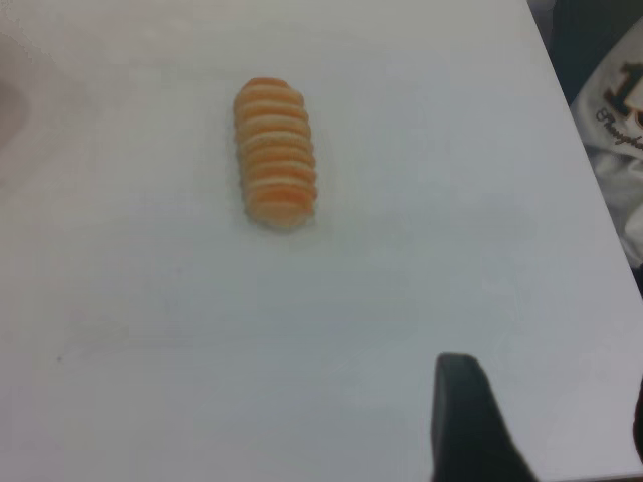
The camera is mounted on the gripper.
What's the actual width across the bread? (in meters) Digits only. 0.064
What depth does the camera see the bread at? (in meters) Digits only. 0.495
